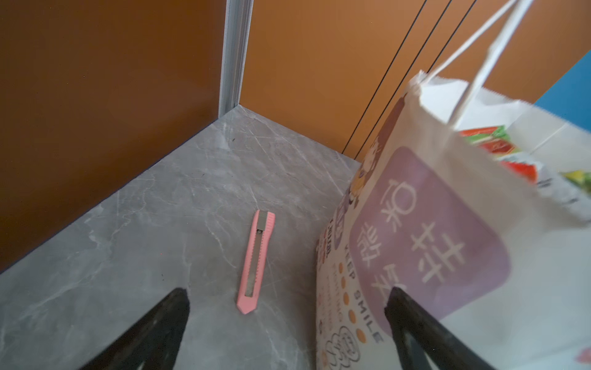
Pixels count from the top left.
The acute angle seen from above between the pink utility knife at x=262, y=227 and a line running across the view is 84°.
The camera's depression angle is 41°.
